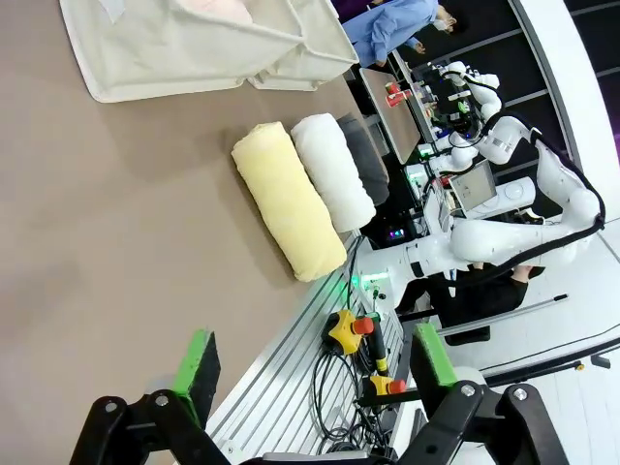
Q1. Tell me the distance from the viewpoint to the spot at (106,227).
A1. ~0.27 m

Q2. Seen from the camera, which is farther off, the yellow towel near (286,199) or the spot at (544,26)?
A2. the spot at (544,26)

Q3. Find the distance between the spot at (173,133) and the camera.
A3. ~0.37 m

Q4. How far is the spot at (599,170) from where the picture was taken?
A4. ~2.97 m

